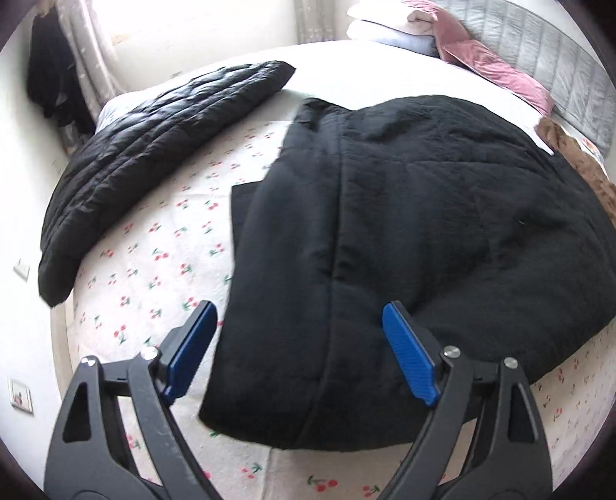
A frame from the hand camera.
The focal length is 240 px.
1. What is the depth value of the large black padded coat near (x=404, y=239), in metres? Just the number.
0.139
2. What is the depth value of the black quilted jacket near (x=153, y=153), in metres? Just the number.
0.240
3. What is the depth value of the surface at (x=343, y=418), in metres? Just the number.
0.082
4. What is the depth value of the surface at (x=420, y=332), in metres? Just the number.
0.078
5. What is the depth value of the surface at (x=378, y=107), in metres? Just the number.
0.254
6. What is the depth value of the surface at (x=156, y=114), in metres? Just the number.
0.269
